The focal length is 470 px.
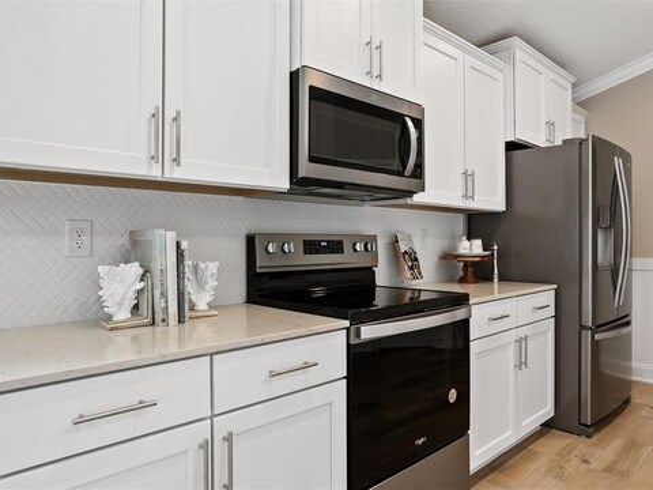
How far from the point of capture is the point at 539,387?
2527mm

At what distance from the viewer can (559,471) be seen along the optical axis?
222 cm

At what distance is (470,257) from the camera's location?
2726 mm

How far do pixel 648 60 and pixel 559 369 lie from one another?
8.65ft

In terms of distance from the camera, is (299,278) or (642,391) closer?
(299,278)

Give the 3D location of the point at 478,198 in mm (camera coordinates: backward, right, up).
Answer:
(-2656, 880, 272)

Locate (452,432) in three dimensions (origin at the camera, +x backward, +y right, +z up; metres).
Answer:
(-1.86, 0.51, -0.76)

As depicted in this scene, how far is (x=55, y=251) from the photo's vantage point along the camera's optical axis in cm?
149

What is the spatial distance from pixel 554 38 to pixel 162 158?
287 cm

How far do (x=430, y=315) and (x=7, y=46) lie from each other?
4.88 ft

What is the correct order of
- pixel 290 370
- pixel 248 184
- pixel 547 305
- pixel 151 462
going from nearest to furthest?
pixel 151 462, pixel 290 370, pixel 248 184, pixel 547 305

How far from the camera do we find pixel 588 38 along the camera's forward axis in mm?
3151

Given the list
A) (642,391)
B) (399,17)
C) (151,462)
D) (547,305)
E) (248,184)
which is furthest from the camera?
(642,391)

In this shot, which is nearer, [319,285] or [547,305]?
[319,285]

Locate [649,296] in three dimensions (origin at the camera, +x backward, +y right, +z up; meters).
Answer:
(-3.61, 2.59, -0.41)

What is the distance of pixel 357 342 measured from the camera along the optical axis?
148 centimetres

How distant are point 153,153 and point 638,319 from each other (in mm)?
3931

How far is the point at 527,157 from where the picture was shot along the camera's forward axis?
112 inches

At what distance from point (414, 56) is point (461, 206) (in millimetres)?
863

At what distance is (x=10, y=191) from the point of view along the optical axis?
4.64ft

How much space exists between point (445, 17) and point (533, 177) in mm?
1098

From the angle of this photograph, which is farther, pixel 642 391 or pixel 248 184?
pixel 642 391

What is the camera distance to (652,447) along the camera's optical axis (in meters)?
2.46
